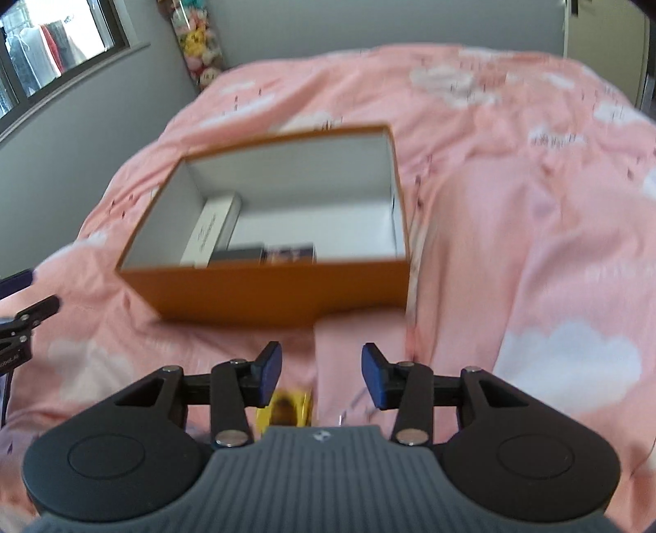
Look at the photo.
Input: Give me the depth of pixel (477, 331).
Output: 0.225 m
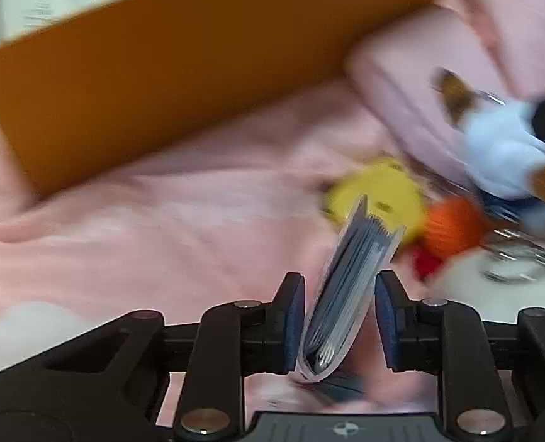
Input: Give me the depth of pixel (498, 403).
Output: 0.063 m
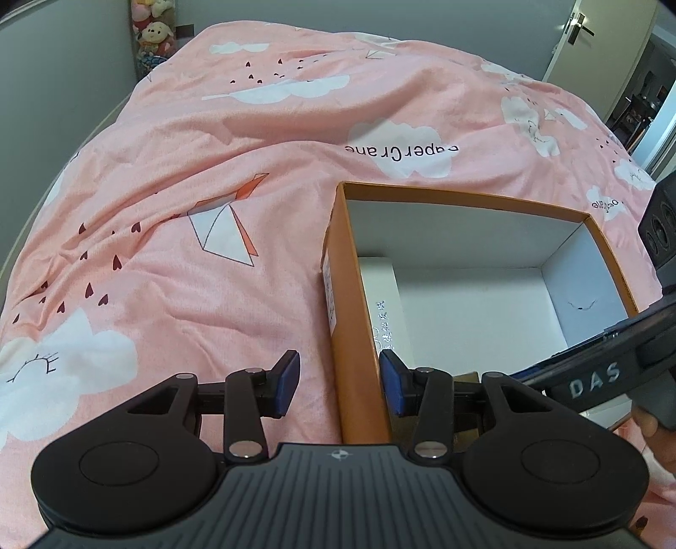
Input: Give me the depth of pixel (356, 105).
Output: 0.379 m
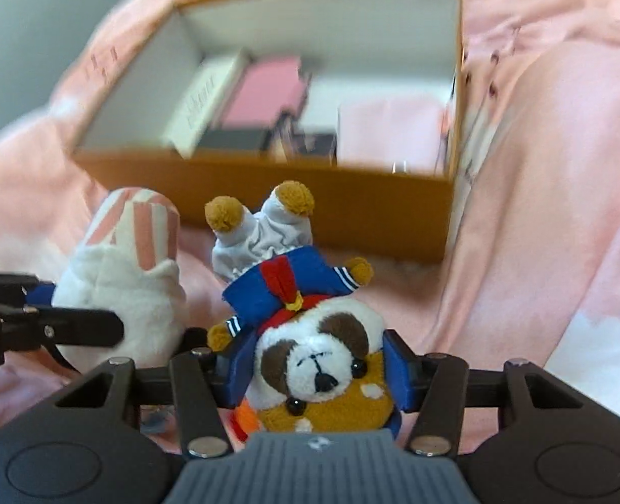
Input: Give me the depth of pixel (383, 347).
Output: 0.128 m
